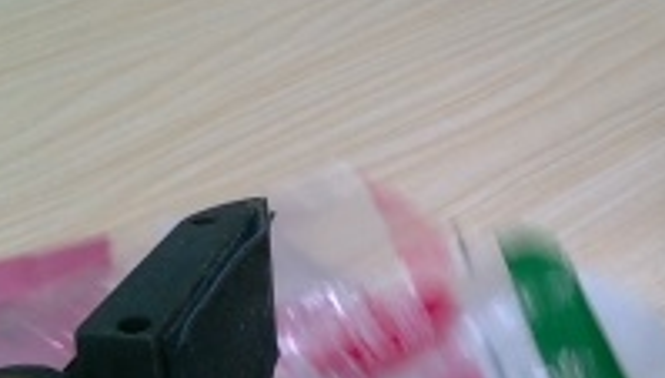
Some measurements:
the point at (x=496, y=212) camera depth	9.3 in
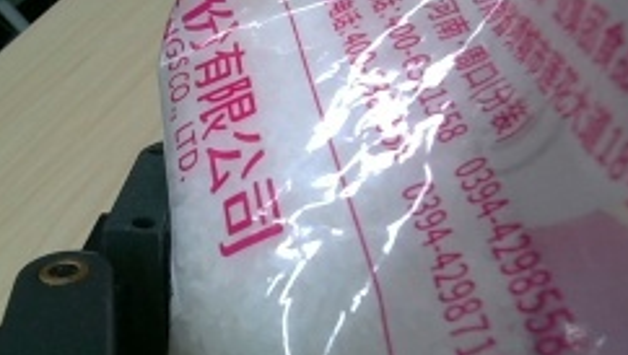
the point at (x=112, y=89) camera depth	13.2 in
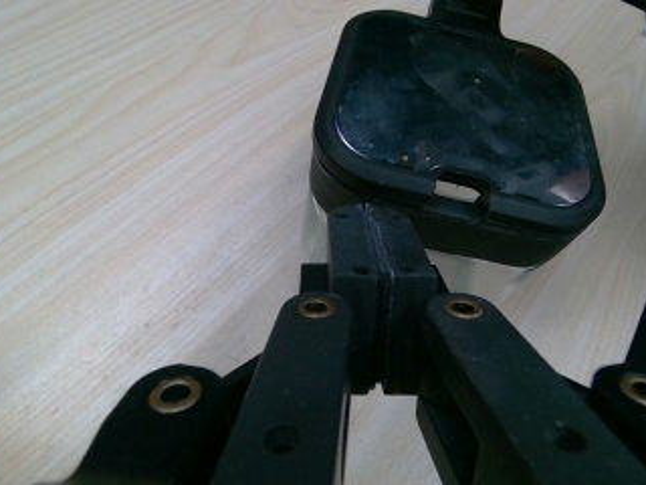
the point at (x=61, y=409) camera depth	5.7 in
